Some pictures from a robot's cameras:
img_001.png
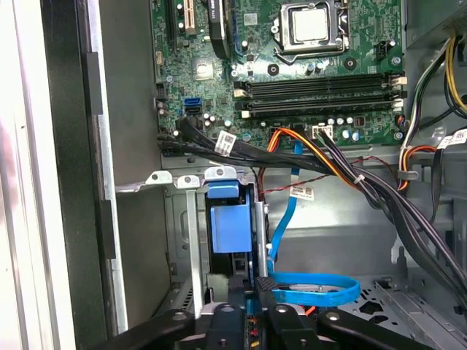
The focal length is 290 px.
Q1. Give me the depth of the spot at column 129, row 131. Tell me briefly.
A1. Close to 22.2 centimetres.

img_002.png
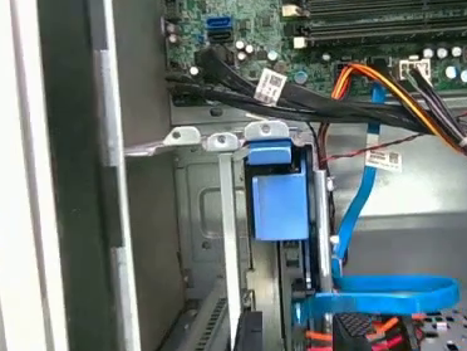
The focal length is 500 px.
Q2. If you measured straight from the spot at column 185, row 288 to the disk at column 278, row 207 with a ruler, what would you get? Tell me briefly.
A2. My estimate is 18.5 centimetres.

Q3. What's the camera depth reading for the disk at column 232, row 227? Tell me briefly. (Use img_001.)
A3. The camera is 15.9 centimetres from the disk at column 232, row 227.

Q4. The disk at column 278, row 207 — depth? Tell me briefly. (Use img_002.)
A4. Approximately 20.0 centimetres.

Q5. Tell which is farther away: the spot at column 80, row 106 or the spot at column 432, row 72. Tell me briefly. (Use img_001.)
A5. The spot at column 432, row 72, it's more distant.

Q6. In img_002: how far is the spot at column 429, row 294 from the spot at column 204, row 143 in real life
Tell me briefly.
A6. 10.8 centimetres

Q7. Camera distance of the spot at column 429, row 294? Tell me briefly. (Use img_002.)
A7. The spot at column 429, row 294 sits about 19.6 centimetres away.

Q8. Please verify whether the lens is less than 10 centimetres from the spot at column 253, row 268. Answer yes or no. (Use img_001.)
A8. no

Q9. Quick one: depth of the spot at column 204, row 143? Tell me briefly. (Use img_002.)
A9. 20.2 centimetres.

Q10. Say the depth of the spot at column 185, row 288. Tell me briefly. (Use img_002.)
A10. About 36.4 centimetres.

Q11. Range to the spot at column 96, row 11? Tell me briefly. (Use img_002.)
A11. Somewhere near 18.9 centimetres.

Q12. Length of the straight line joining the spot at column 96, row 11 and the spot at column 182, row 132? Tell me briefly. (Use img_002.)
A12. 5.6 centimetres or so.

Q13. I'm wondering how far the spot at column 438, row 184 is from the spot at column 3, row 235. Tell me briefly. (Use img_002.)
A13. That's roughly 32.9 centimetres.

